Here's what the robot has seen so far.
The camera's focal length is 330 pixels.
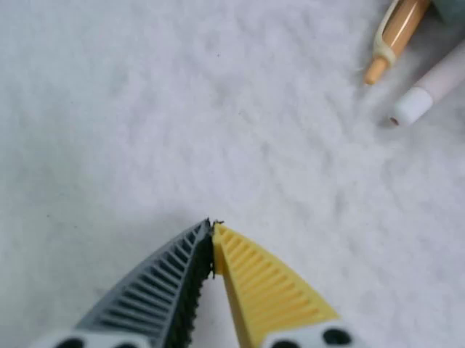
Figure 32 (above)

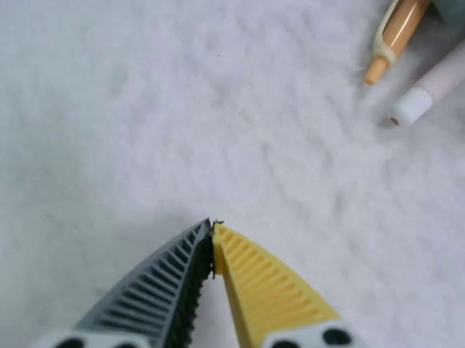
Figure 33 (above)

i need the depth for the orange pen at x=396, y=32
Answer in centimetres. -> 16.6 centimetres
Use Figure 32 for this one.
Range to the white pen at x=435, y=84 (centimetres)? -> 15.7 centimetres
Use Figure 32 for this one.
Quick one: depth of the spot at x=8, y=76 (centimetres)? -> 20.1 centimetres
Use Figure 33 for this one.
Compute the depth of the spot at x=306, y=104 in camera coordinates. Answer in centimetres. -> 17.7 centimetres
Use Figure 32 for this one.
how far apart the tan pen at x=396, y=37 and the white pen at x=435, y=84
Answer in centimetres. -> 3.1 centimetres
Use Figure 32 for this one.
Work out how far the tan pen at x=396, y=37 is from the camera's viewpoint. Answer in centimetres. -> 16.4 centimetres
